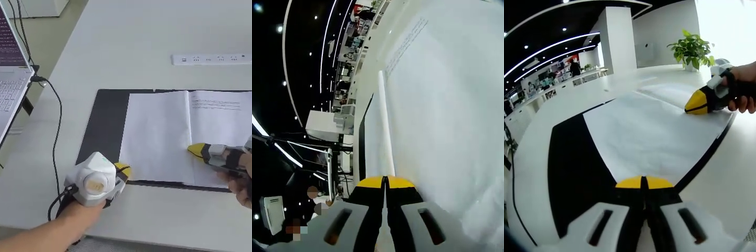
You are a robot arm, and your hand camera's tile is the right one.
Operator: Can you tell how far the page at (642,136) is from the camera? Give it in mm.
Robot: Maybe 178 millimetres.
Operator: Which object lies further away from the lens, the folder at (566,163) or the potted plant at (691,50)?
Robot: The more distant is the potted plant.
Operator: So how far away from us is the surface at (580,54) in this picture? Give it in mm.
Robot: The camera is 5023 millimetres from the surface at (580,54).
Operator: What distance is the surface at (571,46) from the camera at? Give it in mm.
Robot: That's 4487 millimetres.
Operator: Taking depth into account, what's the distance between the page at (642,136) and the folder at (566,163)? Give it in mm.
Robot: Around 141 millimetres, point to point.
